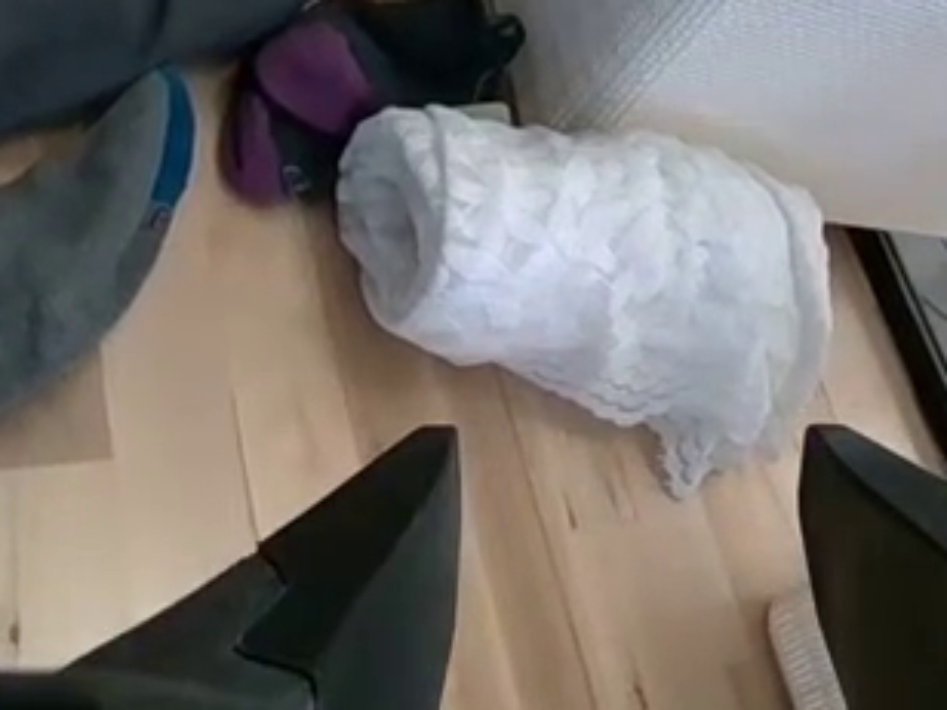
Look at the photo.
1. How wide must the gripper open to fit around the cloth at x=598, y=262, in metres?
Around 0.114 metres across.
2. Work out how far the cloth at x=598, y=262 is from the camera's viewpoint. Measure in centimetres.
Depth: 38.4 centimetres.
